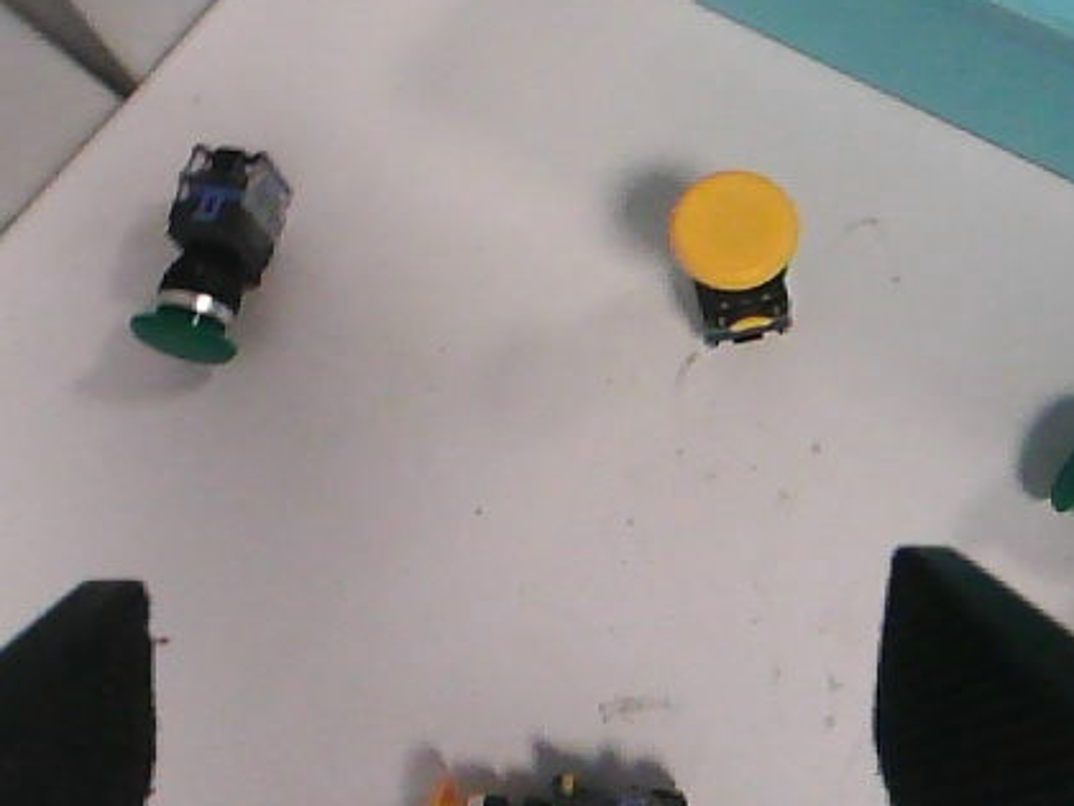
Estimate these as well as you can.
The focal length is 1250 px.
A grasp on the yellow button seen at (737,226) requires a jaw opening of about 0.038 meters.
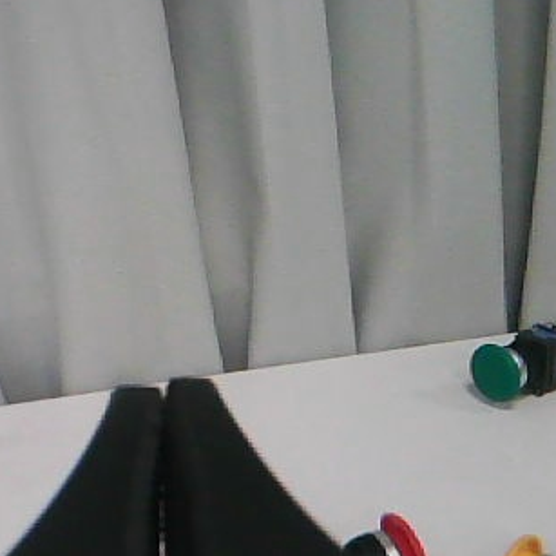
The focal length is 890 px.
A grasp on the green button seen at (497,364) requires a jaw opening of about 0.034 meters.
